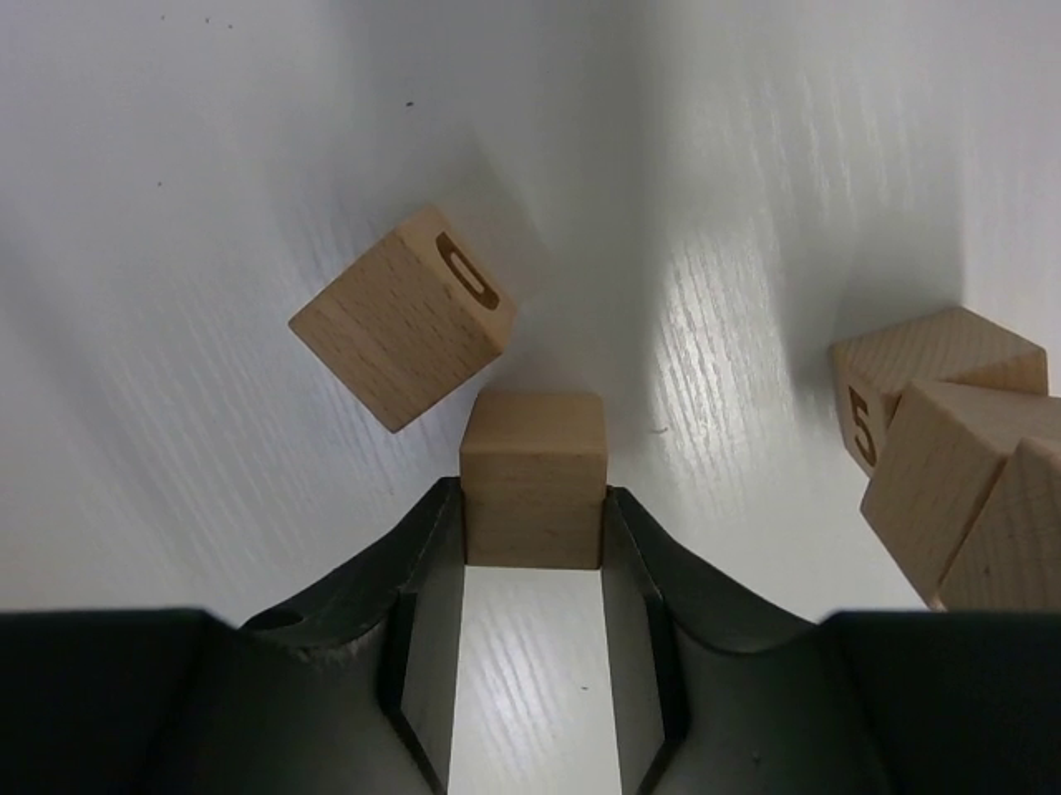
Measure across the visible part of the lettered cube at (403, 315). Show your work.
True size: about 2.9 cm
Edge pixels: (357, 260), (461, 383)
Apparent size = sqrt((461 - 357)^2 + (383 - 260)^2) = 161 px
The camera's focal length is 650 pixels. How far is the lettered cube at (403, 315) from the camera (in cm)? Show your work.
Distance from the camera = focal length * true size / apparent size = 650 * 2.9 / 161 = 11.7 cm
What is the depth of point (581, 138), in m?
0.132
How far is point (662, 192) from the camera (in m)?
0.135
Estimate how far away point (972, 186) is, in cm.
13.2
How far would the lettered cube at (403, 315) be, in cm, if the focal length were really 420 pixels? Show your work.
Distance from the camera = focal length * true size / apparent size = 420 * 2.9 / 161 = 7.6 cm
